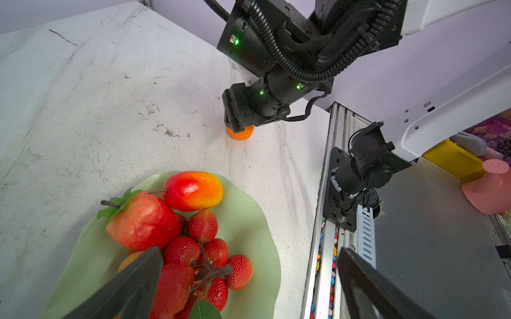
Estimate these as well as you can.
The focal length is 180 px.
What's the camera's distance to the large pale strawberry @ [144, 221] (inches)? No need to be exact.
Its depth is about 7 inches.
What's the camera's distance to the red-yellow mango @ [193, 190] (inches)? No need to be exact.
Its depth is about 8 inches.
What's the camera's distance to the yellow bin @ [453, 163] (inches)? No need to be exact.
Its depth is about 23 inches.
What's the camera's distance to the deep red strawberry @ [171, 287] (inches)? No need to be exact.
Its depth is about 6 inches.
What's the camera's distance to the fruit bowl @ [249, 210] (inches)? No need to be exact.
Its depth is about 10 inches.
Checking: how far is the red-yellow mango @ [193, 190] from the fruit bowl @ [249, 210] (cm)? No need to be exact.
I get 9 centimetres.
